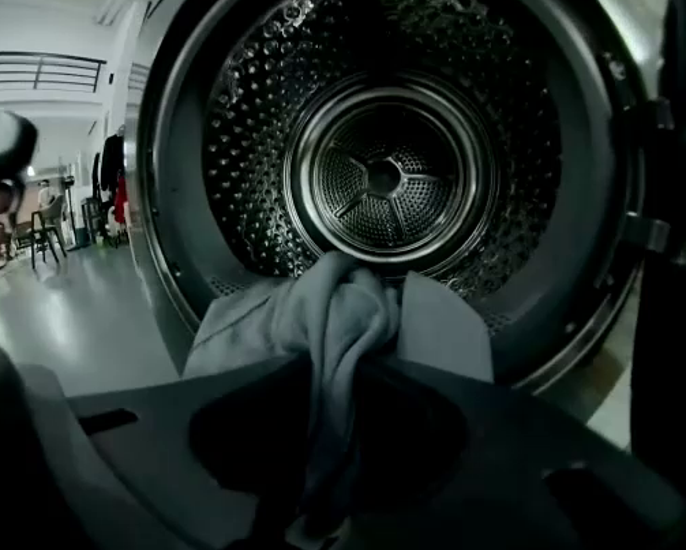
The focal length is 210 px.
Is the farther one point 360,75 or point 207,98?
point 360,75

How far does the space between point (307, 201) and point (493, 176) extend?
1.659 ft

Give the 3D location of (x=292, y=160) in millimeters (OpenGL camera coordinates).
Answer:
(-147, 337, -537)

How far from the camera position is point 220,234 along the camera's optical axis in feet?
0.840

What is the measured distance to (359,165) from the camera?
526 mm

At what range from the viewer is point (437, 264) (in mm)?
536

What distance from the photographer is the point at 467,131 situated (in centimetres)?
39.6

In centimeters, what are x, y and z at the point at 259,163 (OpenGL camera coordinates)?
(-20.9, 28.1, -44.8)

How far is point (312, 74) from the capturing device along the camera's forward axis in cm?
36.8

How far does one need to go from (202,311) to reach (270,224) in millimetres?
335

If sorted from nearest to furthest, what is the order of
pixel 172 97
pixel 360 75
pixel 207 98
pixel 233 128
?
1. pixel 172 97
2. pixel 207 98
3. pixel 233 128
4. pixel 360 75

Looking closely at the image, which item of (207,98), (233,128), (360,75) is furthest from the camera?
(360,75)

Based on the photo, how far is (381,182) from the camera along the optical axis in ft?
1.724

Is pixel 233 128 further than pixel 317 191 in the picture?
No

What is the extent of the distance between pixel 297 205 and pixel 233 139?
27.1 centimetres

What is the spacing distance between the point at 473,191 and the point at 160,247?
24.74 inches

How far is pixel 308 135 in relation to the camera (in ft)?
1.668

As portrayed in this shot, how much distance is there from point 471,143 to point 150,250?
662 millimetres

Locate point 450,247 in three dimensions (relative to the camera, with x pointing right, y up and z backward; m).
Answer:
(0.285, 0.068, -0.510)

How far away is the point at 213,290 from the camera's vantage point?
0.202 m

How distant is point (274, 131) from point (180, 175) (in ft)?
1.207

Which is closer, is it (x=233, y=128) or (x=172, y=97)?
(x=172, y=97)

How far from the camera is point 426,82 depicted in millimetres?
366
